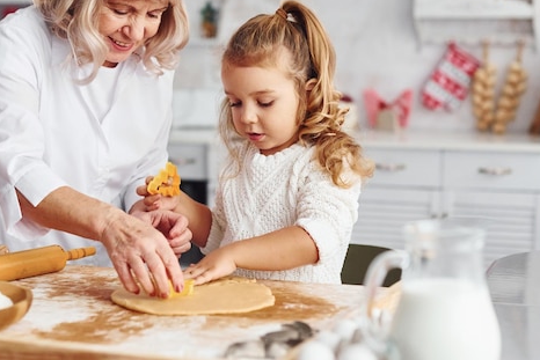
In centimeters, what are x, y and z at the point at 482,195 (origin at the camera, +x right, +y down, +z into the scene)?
(85, 6, 392)

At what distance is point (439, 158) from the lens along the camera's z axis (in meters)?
3.95

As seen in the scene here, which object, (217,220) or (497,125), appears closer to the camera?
(217,220)

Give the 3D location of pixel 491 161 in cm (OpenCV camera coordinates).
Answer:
(88, -7, 390)

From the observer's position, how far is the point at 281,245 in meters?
1.70

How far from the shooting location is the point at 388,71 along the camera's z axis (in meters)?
4.62

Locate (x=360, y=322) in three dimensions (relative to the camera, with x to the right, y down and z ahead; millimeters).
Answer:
(111, 174, 1208)

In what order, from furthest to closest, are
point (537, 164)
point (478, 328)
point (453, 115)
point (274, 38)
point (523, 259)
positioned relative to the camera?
point (453, 115)
point (537, 164)
point (523, 259)
point (274, 38)
point (478, 328)

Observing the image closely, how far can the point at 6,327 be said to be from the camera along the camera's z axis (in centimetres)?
132

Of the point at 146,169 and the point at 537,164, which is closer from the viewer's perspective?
the point at 146,169

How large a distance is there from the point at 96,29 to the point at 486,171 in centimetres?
225

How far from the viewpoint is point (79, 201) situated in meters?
1.74

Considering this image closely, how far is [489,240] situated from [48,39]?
2308 millimetres

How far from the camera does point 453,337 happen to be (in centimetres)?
106

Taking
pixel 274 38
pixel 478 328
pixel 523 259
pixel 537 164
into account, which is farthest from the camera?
pixel 537 164

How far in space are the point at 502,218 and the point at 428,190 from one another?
1.02 feet

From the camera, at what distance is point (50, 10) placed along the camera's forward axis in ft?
6.97

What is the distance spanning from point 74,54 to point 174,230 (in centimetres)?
51

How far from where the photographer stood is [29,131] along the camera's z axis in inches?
77.0

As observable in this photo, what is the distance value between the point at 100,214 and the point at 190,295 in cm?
24

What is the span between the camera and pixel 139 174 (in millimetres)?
2351

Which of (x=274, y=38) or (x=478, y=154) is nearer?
(x=274, y=38)

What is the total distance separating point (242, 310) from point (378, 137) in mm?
2857
